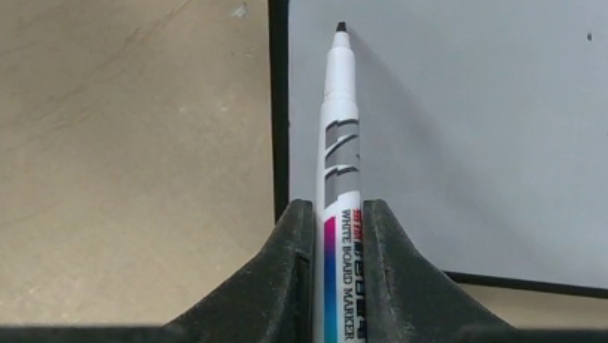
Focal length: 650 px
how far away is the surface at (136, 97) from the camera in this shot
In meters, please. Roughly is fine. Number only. 0.30
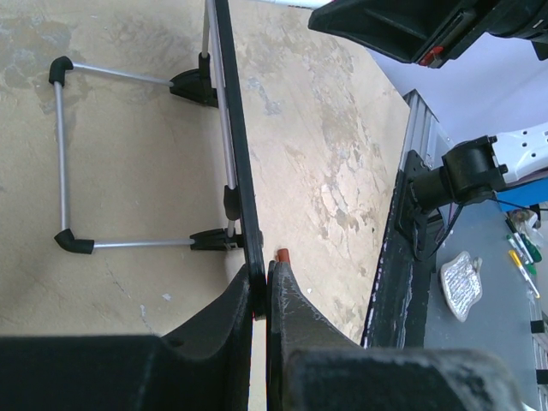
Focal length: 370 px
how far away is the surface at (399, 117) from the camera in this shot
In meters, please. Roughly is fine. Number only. 0.72
